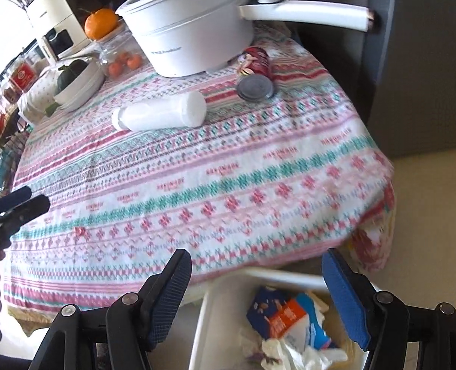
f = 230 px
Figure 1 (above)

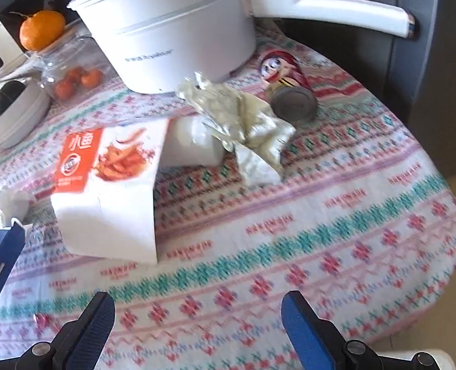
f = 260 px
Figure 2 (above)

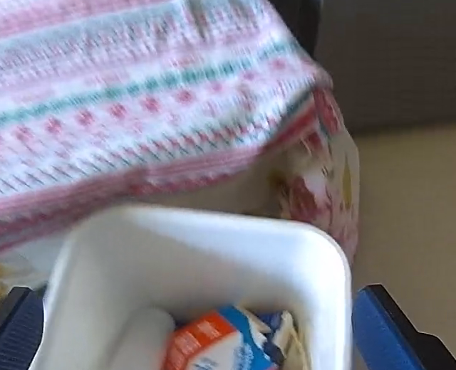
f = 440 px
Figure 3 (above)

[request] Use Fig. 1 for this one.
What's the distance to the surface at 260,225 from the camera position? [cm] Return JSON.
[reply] {"answer_cm": 22.5}
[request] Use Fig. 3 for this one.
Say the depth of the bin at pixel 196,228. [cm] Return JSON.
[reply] {"answer_cm": 36.0}
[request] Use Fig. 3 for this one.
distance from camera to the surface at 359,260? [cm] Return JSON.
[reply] {"answer_cm": 61.2}
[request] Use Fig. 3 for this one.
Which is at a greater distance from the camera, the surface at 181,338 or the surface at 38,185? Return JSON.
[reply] {"answer": "surface at 181,338"}
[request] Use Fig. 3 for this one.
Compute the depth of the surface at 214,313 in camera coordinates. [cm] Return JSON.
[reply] {"answer_cm": 44.8}
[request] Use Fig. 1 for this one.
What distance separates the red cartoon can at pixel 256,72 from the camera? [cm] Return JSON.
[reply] {"answer_cm": 27.4}
